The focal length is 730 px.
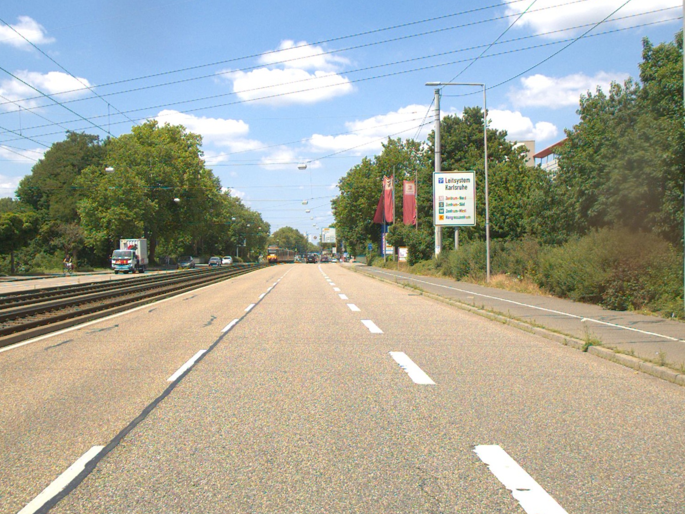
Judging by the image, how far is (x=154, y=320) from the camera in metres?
16.5

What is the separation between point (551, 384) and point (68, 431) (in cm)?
546

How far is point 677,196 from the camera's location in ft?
52.4

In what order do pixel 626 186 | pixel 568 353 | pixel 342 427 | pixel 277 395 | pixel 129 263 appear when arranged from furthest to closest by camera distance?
1. pixel 129 263
2. pixel 626 186
3. pixel 568 353
4. pixel 277 395
5. pixel 342 427

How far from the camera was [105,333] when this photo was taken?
13683 millimetres

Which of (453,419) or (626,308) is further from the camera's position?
(626,308)

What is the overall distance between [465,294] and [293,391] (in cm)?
1765

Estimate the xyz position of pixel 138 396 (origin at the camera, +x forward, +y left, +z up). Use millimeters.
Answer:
(7678, 2146, -1401)

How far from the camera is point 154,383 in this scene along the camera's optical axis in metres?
8.39

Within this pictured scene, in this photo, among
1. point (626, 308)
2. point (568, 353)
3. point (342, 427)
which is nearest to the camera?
point (342, 427)

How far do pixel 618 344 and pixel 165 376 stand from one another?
23.3 ft

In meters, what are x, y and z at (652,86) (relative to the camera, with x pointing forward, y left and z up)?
(31.01, -12.92, 6.78)

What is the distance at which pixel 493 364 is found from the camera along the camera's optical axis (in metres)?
10.2

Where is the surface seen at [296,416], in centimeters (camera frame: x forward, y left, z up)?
(680, 42, -141)

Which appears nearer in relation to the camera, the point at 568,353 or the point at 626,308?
the point at 568,353

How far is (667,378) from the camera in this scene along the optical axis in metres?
9.42

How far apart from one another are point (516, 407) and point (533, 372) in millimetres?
2224

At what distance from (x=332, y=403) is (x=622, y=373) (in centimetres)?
443

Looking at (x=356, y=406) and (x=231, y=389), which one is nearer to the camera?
(x=356, y=406)

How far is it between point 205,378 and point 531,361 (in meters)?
4.67

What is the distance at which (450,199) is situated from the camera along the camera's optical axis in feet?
140

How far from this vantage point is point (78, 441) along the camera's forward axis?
5.80m

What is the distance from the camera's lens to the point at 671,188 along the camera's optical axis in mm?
16160
